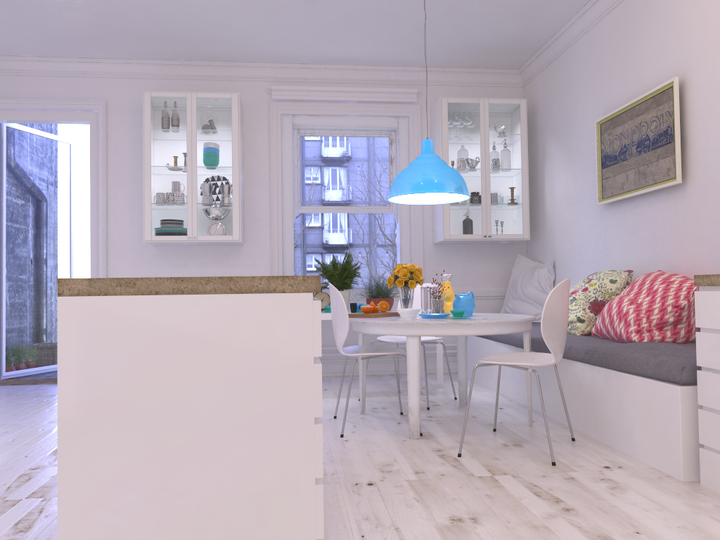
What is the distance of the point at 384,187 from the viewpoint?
6.14 meters

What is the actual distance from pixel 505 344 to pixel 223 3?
3274 millimetres

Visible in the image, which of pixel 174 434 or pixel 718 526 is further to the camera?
pixel 718 526

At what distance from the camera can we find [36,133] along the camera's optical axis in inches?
244

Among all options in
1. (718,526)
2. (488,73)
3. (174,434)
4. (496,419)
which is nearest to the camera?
(174,434)

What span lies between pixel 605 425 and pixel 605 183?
199cm

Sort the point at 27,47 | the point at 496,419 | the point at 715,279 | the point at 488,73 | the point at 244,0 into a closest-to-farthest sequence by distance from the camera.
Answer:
1. the point at 715,279
2. the point at 496,419
3. the point at 244,0
4. the point at 27,47
5. the point at 488,73

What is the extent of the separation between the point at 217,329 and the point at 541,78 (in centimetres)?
501

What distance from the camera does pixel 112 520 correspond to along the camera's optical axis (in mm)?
1543

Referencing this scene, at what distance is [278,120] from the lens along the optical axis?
5.89m

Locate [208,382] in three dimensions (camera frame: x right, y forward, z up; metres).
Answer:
(-0.38, 1.58, -0.28)

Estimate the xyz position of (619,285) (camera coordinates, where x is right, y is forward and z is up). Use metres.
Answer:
(1.67, 4.01, -0.10)

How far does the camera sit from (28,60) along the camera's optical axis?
5605mm

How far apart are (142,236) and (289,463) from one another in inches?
180

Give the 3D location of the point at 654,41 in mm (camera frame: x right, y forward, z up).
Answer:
(1876, 3974, 1454)

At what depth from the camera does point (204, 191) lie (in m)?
5.40

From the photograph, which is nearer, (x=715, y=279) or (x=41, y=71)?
(x=715, y=279)

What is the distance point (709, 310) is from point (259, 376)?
1.84 meters

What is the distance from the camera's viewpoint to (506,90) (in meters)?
6.16

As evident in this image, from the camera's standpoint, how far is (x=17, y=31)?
16.5 feet

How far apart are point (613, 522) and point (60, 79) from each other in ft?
18.6

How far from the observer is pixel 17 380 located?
555cm
